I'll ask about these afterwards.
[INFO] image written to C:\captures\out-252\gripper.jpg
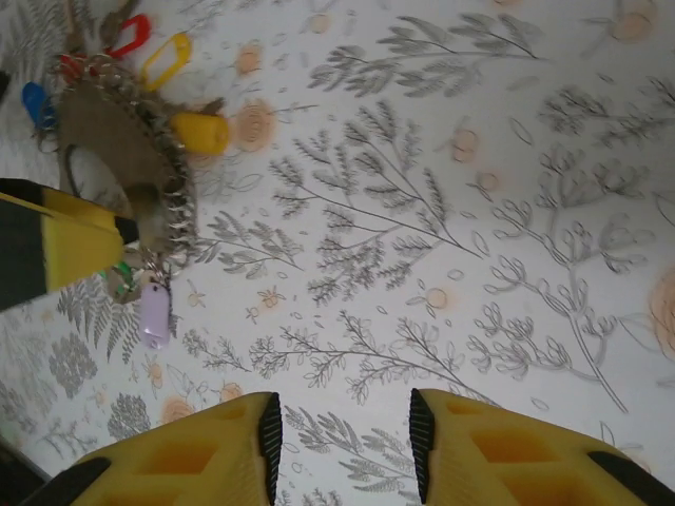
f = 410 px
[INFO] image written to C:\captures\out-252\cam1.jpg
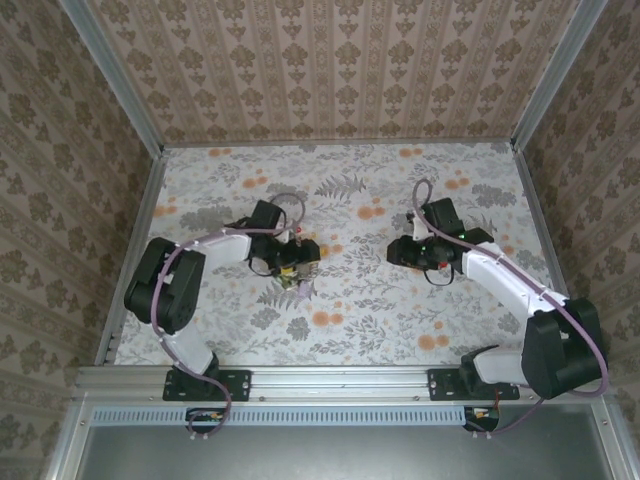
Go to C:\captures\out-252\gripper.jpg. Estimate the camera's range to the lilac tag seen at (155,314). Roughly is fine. 28 cm.
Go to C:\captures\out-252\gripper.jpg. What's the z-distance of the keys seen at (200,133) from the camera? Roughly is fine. 25 cm.
